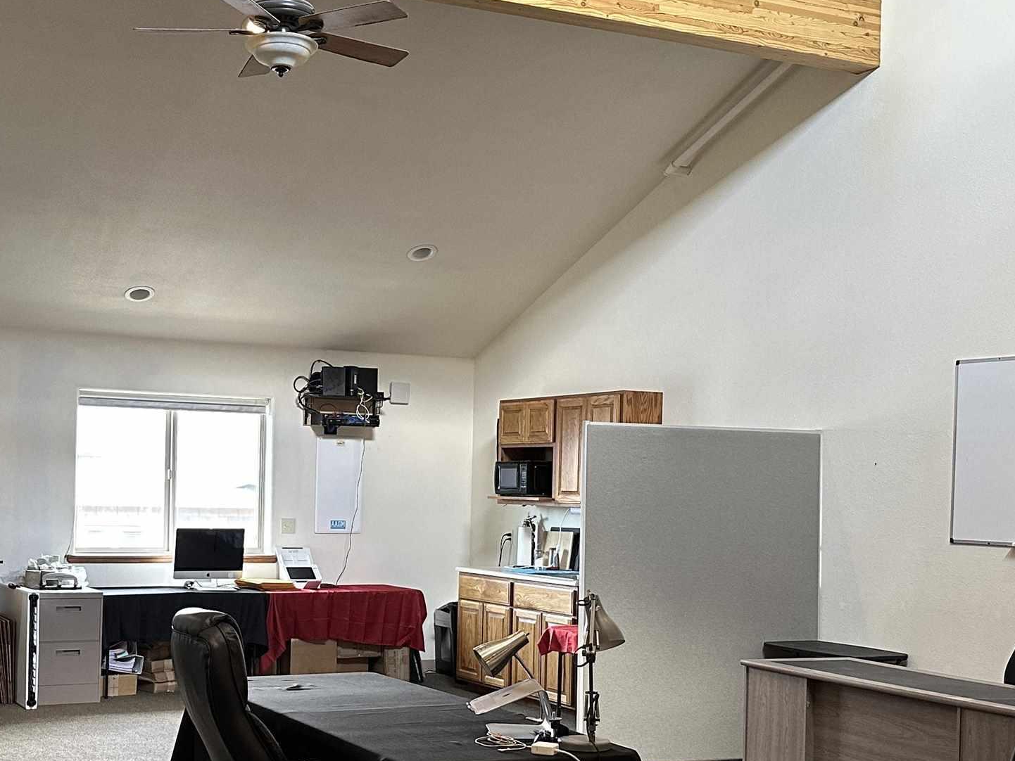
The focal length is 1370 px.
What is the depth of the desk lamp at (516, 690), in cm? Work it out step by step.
Edges: (504, 637), (547, 754)
Physical span ≈ 34.9 cm
Span in pixels = √((547 - 504)² + (754 - 637)²) = 125 px
Distance = focal length · physical span / span in pixels = 1370 · 34.9 / 125 = 382.5 cm
